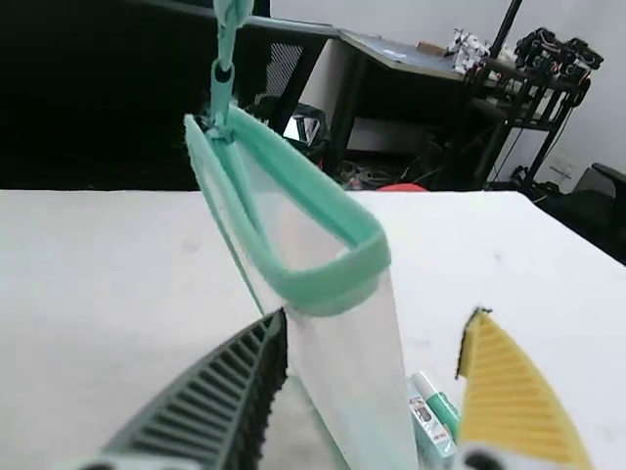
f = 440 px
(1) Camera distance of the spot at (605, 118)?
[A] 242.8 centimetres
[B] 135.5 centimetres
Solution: A
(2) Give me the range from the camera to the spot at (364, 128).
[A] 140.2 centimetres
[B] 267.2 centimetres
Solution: B
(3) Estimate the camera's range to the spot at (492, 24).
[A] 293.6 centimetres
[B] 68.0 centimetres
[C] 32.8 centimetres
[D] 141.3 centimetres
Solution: A
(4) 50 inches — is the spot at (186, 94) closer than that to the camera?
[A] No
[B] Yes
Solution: B
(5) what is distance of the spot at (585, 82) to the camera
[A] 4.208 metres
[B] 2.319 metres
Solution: B
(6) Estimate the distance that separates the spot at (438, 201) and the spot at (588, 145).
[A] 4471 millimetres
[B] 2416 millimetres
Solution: B
